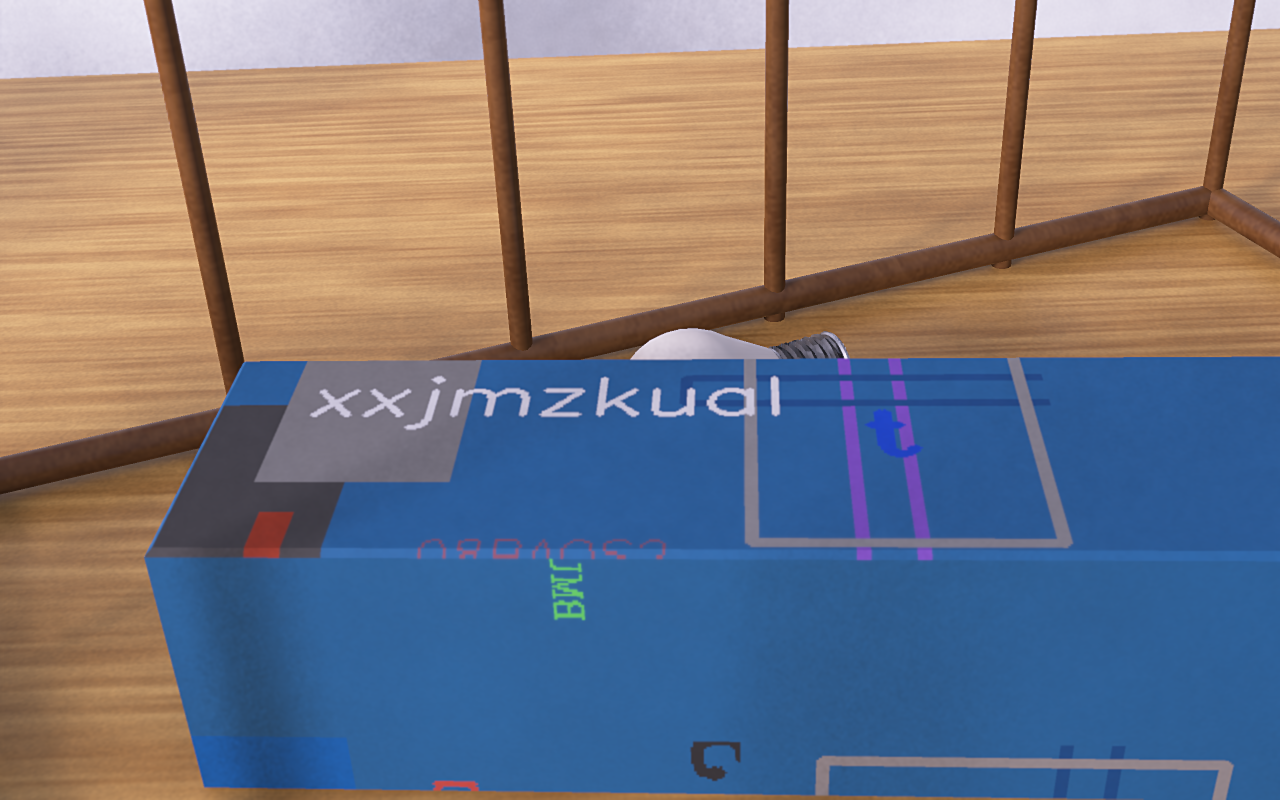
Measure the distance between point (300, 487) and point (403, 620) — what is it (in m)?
0.021

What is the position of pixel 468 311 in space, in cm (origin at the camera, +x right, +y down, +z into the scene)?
(-3.3, -1.7, 30.8)

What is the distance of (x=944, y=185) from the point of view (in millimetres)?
348

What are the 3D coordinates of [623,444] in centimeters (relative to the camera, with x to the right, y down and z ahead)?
(-0.2, 0.6, 19.7)

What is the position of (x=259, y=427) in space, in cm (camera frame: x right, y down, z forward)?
(-4.9, 0.4, 20.3)

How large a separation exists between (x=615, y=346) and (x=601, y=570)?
11.2 cm

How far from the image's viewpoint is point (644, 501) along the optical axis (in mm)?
187

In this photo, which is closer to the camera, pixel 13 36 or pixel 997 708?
pixel 997 708

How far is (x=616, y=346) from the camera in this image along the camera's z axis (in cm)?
28.8

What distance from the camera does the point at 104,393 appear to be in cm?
28.7

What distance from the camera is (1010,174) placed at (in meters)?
0.303

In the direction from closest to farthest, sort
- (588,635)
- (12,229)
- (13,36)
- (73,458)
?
(588,635), (73,458), (12,229), (13,36)

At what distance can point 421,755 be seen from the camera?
197mm

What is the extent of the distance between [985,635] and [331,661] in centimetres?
7.7

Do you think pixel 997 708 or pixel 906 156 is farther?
pixel 906 156

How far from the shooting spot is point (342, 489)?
0.626 ft

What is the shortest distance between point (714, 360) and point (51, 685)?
0.339 feet

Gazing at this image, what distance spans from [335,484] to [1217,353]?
0.170m

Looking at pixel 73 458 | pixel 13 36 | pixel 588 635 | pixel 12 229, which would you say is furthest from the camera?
pixel 13 36

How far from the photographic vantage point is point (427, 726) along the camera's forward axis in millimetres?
194

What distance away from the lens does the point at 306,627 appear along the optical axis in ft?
0.613

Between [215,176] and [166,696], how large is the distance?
0.178 meters

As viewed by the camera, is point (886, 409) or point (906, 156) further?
point (906, 156)
